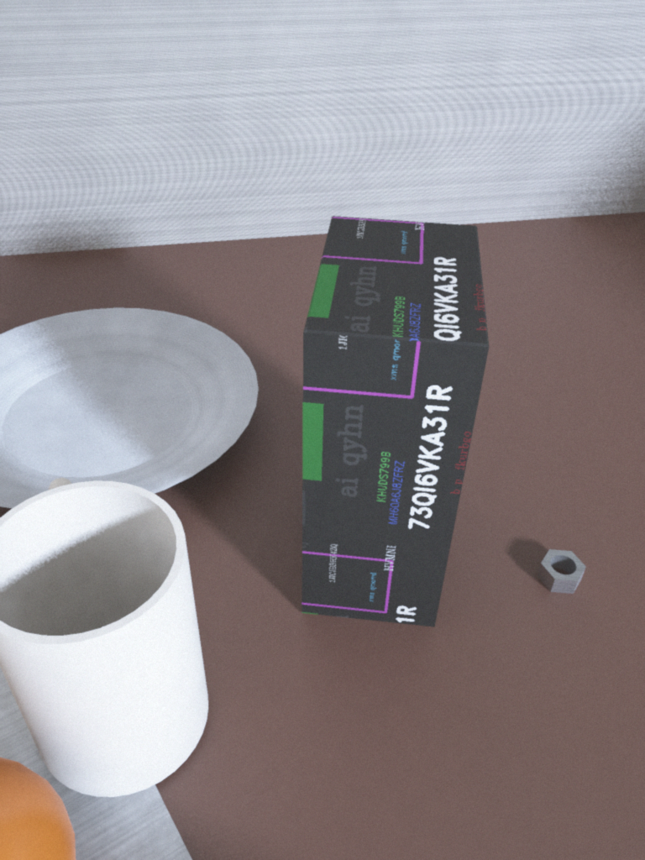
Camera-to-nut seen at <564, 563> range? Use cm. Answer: 38.5 cm.
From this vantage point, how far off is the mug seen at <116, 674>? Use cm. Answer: 24.5 cm.
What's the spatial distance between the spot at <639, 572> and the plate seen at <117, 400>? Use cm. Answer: 32.1 cm.
